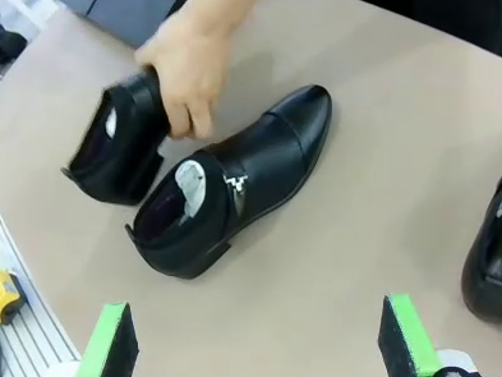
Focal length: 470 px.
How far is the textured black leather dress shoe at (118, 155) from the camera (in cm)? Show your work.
Physical size ≈ 14.3 cm
Opposite edges: (96, 199), (158, 78)
Size in pixels = √((158 − 96)² + (199 − 78)²) = 136 px
Depth = focal length × physical size ÷ size in pixels = 470 × 14.3 ÷ 136 = 49.4 cm
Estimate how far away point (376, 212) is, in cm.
46.3
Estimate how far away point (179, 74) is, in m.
0.450
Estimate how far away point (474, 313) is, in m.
0.356
